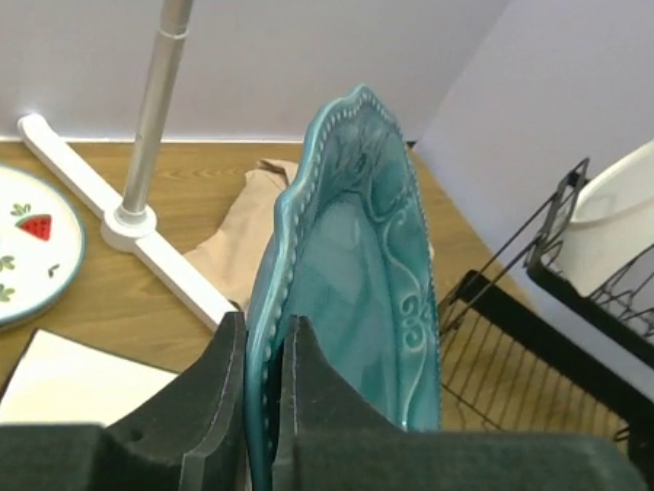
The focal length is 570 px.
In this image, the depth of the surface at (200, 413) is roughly 82 millimetres.
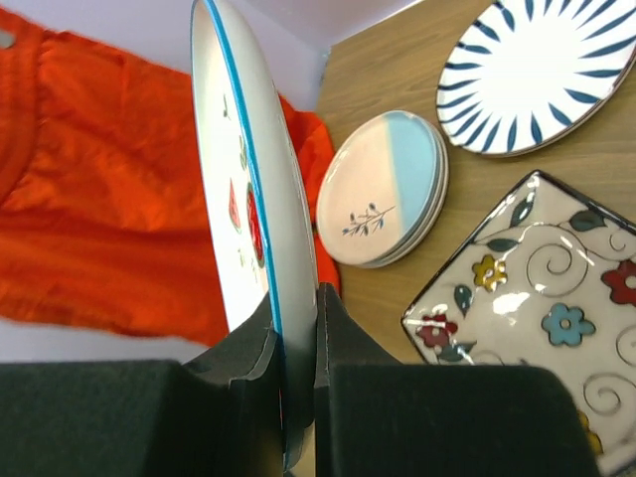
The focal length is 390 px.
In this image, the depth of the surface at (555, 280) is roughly 329 millimetres.
